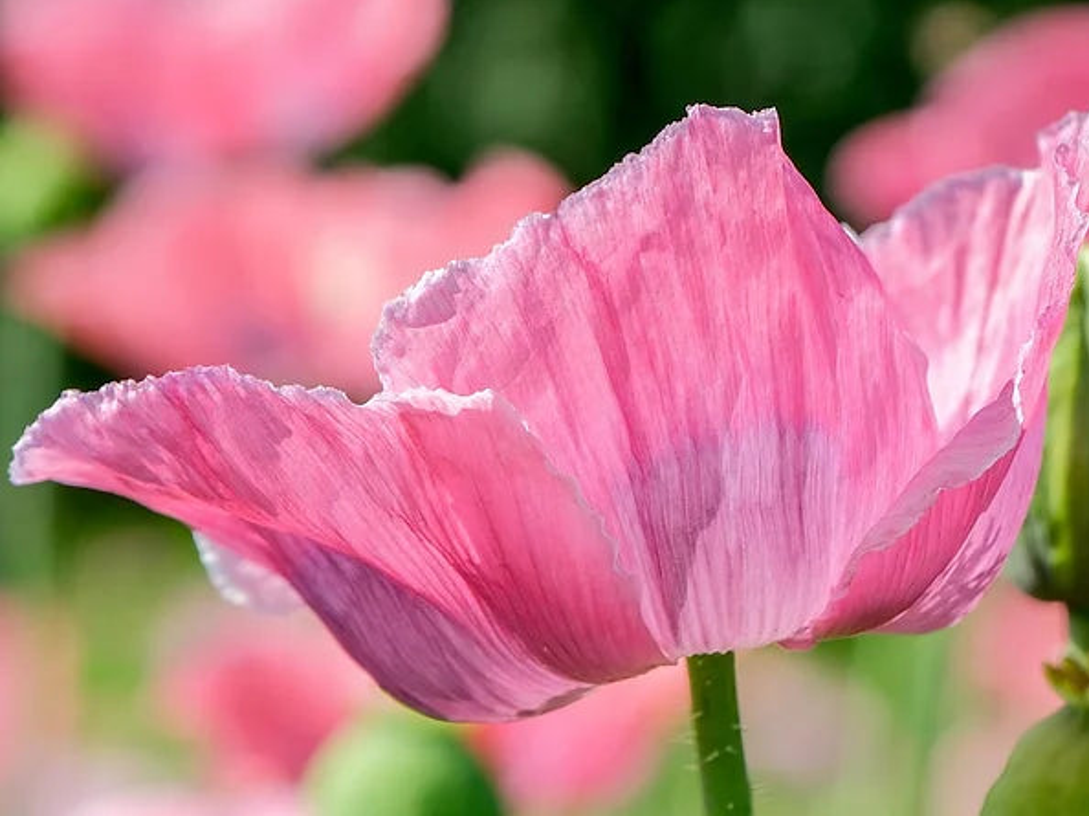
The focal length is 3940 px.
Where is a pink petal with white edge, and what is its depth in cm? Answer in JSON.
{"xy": [374, 529], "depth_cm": 31.3}
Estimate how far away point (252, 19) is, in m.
0.741
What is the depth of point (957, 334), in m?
0.343
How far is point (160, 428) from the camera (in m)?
0.306
